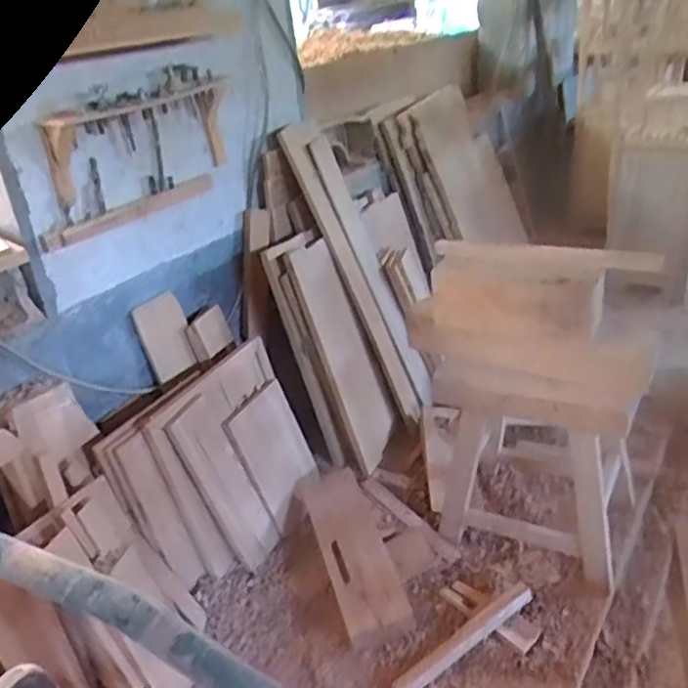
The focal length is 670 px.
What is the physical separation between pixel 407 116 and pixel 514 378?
3.655 feet

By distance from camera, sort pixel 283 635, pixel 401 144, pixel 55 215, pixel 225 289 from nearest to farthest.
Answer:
pixel 55 215 → pixel 283 635 → pixel 225 289 → pixel 401 144

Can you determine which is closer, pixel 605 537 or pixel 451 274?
pixel 451 274

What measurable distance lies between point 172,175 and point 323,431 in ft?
2.794

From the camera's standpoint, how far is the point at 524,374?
152.6cm

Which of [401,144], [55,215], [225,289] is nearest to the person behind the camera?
[55,215]

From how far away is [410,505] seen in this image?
6.299 feet

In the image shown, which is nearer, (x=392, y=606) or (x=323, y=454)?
(x=392, y=606)

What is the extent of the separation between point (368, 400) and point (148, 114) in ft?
3.465

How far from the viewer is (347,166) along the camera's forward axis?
2163 mm

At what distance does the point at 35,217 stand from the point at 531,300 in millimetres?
1079

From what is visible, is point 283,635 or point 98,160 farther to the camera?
point 283,635

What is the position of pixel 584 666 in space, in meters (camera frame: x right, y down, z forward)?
(0.526, 0.703, 1.464)

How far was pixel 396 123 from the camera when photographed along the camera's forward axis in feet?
7.462

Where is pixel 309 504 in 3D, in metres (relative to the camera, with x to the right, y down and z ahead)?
(-0.095, 0.441, 1.839)

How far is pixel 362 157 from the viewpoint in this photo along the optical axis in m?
2.273

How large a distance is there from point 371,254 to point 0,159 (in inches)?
42.54

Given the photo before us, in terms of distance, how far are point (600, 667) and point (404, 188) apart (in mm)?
1597

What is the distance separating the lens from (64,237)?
4.739 ft

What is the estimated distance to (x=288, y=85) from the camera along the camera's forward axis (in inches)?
74.49

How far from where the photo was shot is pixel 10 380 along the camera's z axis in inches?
56.22

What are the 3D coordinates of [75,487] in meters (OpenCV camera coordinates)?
(-0.571, 0.305, 1.428)

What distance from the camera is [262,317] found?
6.251 ft
